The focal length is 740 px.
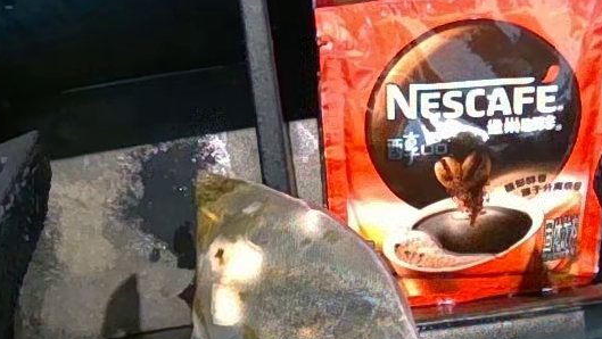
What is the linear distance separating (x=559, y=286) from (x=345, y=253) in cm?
7.0

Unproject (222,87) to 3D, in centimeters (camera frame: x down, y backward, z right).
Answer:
(-2.2, -19.5, -2.0)

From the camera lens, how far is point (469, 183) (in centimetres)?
15.5

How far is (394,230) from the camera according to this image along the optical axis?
0.524 ft

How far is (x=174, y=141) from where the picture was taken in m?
0.194

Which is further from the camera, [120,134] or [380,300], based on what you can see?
[120,134]

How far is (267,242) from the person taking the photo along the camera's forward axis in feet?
0.383

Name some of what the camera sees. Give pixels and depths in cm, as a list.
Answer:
- black organiser box (264, 7): 13.2 cm

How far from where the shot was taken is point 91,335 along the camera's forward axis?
190 millimetres

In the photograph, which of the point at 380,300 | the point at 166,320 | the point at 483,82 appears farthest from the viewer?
the point at 166,320

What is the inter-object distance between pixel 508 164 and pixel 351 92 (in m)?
0.035

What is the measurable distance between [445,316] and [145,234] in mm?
86

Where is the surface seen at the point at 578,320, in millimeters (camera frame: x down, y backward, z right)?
(27, -134, 50)

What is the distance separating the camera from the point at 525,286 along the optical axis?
16.2 centimetres

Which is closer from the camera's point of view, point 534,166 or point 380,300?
point 380,300

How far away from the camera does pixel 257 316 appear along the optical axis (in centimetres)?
11.5

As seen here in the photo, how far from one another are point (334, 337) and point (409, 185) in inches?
2.13

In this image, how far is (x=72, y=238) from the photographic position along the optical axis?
193 mm
